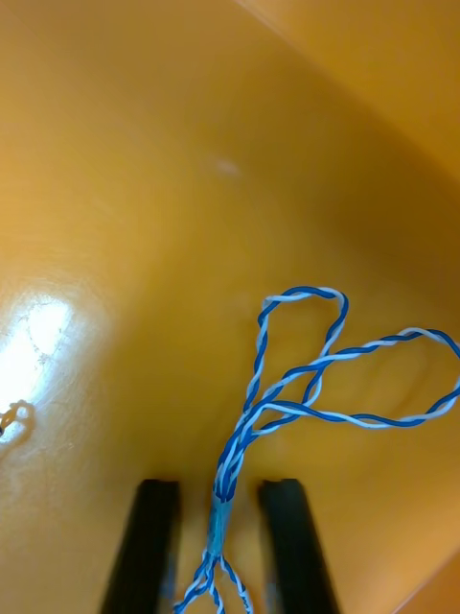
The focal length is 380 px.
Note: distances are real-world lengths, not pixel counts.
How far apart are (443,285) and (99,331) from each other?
8.2 centimetres

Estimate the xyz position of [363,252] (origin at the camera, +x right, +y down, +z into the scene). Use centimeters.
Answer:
(3.3, -1.2, 8.7)

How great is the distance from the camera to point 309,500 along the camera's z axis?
10.6 centimetres

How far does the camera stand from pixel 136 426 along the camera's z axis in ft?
0.315

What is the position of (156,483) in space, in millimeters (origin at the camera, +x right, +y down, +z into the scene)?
(-17, 47, 101)

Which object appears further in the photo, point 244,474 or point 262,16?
point 244,474

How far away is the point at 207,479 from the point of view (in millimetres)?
102

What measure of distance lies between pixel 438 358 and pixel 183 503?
78mm

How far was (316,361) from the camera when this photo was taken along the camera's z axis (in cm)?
9.2

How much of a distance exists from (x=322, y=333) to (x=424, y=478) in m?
0.056

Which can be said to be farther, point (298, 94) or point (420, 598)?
point (420, 598)

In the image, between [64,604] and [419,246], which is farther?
[64,604]

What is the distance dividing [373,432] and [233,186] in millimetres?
73

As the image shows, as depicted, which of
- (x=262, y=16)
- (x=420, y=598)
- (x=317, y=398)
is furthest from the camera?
(x=420, y=598)

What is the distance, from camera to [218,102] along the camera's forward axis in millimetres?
76

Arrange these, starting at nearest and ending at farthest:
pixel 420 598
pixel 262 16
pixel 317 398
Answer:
pixel 262 16, pixel 317 398, pixel 420 598

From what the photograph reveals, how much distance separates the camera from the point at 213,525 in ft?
0.320

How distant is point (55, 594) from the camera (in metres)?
0.111

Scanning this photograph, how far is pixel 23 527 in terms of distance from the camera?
0.103 m

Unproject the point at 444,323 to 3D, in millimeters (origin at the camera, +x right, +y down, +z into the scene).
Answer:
(55, 4, 93)

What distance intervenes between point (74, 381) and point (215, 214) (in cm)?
5.2

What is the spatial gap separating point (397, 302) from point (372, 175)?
3.0 centimetres

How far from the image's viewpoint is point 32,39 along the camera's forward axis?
0.071 meters
